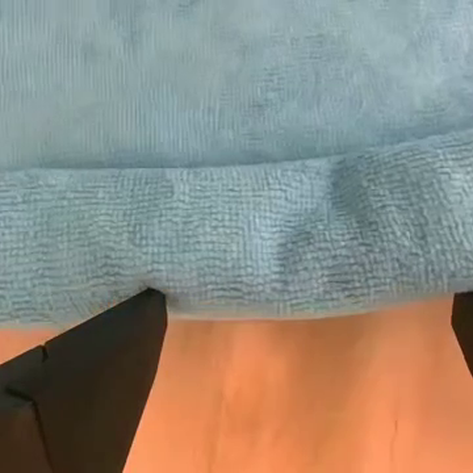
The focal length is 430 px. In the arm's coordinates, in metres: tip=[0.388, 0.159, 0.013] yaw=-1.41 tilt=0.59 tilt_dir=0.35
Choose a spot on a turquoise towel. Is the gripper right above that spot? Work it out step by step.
Turquoise towel: pixel (224, 117)
Spot straight below the gripper: (325, 310)
Gap right in the picture ≈ -0.032 m
Gap up in the picture ≈ 0.064 m
Picture right, in the arm's axes = (cos(yaw), sin(yaw)) = (cos(-1.41), sin(-1.41)) = (0.160, -0.987)
Picture up, in the arm's axes = (-sin(yaw), cos(yaw)) = (0.987, 0.160)
Move = gap right × picture right + gap up × picture up = -0.032 × (0.160, -0.987) + 0.064 × (0.987, 0.160) = (0.058, 0.042) m
Goal = tip + move = (0.388, 0.159) + (0.058, 0.042) = (0.446, 0.201) m
Distance to move = √(0.058² + 0.042²) = 0.072 m
Lined up (within 0.02 m)? 0.072 ≥ 0.02, so no
